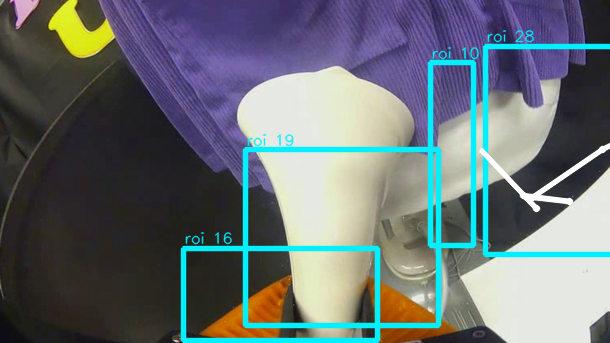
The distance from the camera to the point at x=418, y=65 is 13.6 cm.
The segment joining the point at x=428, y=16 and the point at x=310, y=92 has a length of 9.3 cm.
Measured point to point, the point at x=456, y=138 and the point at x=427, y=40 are 9.9 cm apart.
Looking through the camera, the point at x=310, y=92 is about 12.8 cm away.
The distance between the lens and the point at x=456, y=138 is 18.7 cm.
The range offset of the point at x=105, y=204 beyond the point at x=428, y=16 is 4.9 cm.
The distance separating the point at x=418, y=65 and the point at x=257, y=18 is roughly 10.5 cm.
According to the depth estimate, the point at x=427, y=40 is 12.7 cm from the camera.
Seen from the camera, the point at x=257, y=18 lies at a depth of 13.8 cm.
